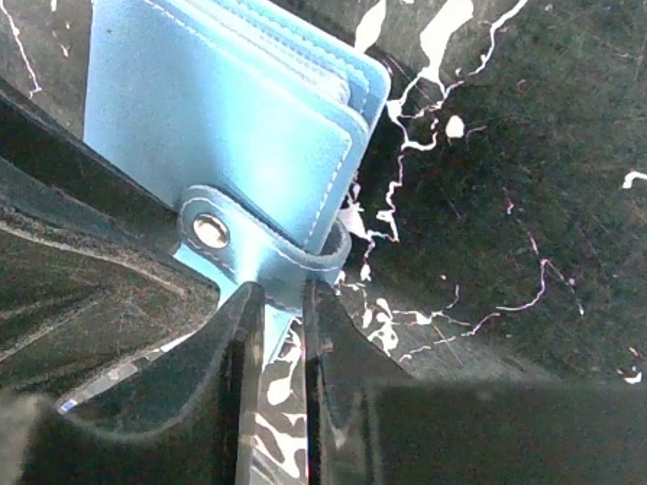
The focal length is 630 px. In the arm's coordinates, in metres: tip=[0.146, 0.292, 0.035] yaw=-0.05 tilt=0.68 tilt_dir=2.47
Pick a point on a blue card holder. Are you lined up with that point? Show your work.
Blue card holder: at (236, 100)
Going straight down, the gripper lands at: (325, 254)
Error right in the image ≈ -0.009 m
Error up in the image ≈ 0.047 m
Image right, in the arm's axes = (cos(yaw), sin(yaw)) = (cos(-0.05), sin(-0.05)) = (0.999, -0.050)
Image up, in the arm's axes = (-sin(yaw), cos(yaw)) = (0.050, 0.999)
Move = error right × image right + error up × image up = -0.009 × (0.999, -0.050) + 0.047 × (0.050, 0.999) = (-0.007, 0.047) m
Goal = tip + move = (0.146, 0.292) + (-0.007, 0.047) = (0.139, 0.339) m
Length of the move = √((-0.007)² + 0.047²) = 0.048 m
Lined up (within 0.02 m)? 0.048 ≥ 0.02, so no
